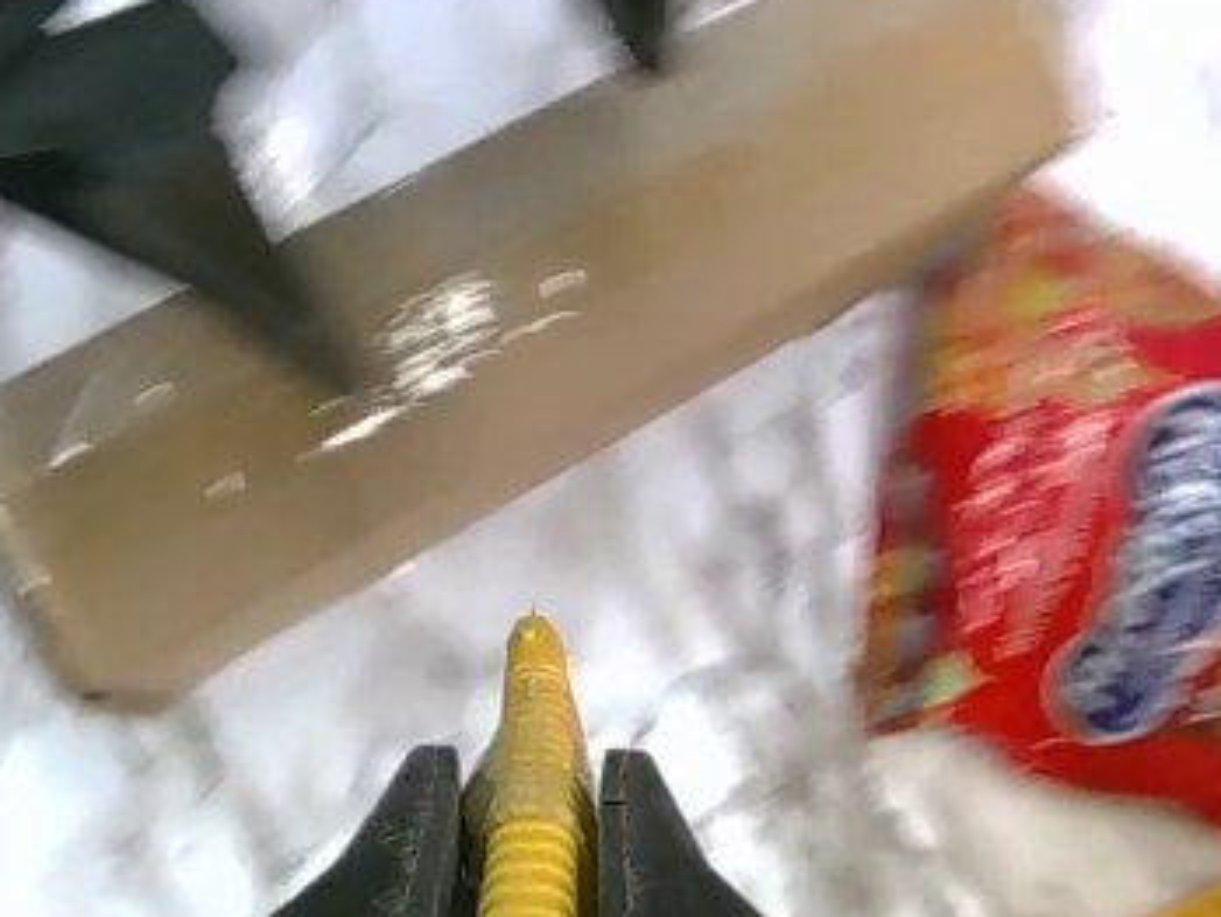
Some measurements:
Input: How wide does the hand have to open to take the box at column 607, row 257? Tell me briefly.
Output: The box at column 607, row 257 is roughly 6.7 cm across.
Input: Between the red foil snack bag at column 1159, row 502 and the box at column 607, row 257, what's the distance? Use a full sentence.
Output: As the crow flies, the red foil snack bag at column 1159, row 502 to the box at column 607, row 257 is 26.8 cm.
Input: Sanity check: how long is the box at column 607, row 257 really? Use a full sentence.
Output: The length of the box at column 607, row 257 is about 25.7 cm.
